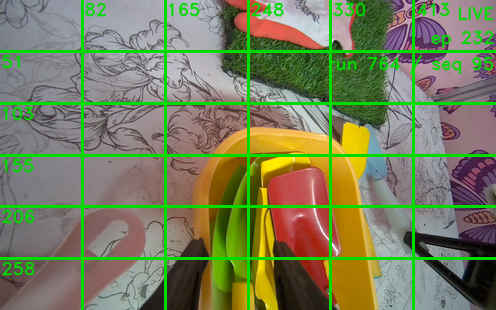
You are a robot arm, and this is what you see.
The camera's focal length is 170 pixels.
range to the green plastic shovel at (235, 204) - 5 inches
